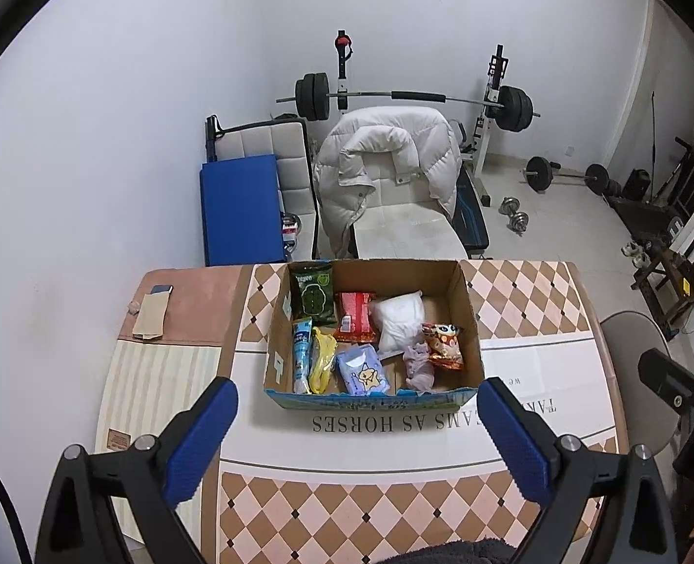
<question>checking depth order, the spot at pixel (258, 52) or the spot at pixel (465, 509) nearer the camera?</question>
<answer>the spot at pixel (465, 509)</answer>
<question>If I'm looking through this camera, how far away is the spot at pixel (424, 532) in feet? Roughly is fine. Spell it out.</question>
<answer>one foot</answer>
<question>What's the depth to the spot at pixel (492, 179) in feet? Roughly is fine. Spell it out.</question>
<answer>seven feet</answer>
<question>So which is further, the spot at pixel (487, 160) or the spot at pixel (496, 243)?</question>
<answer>the spot at pixel (487, 160)</answer>
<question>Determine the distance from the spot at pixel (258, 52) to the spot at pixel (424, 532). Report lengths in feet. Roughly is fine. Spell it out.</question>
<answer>seven feet</answer>
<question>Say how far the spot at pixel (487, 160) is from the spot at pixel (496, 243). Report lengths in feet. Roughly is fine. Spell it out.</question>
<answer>three feet</answer>
